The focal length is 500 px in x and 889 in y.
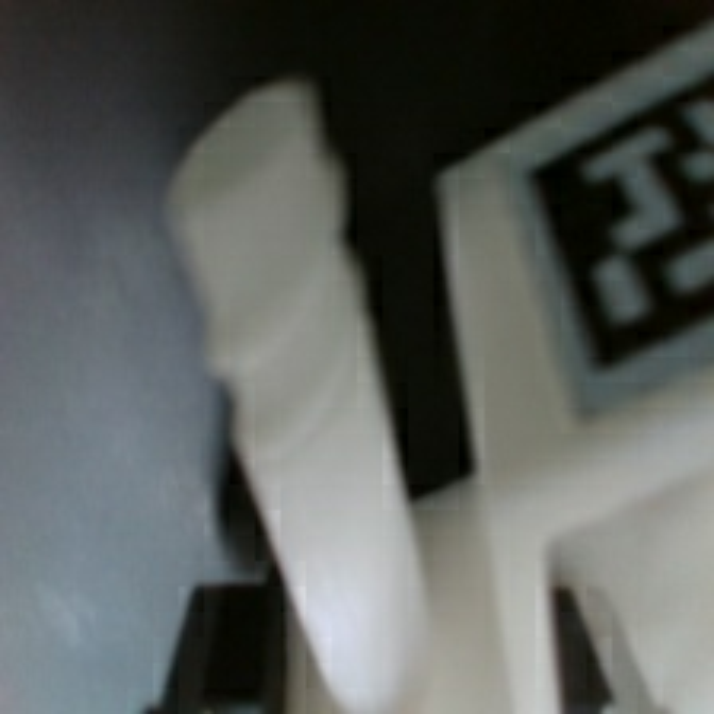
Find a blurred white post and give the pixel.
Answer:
[304,384]

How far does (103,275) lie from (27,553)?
3.7 cm

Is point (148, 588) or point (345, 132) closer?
point (345, 132)

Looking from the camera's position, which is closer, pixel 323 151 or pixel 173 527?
pixel 323 151

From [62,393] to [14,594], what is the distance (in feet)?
0.100

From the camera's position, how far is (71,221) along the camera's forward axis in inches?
2.49

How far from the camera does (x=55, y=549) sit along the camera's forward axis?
84 millimetres

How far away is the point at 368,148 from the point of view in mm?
61

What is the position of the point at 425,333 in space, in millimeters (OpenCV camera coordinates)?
(9, -1, 71)

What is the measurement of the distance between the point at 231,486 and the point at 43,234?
32 millimetres

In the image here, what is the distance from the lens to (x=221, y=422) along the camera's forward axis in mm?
75

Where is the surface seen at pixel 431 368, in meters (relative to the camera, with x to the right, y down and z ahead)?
(0.010, 0.001, 0.073)

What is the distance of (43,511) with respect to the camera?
0.264ft

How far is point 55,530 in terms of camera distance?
0.082m

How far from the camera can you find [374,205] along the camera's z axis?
6.4 cm

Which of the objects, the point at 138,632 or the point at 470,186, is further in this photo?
the point at 138,632

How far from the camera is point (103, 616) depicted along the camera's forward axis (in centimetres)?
9.0
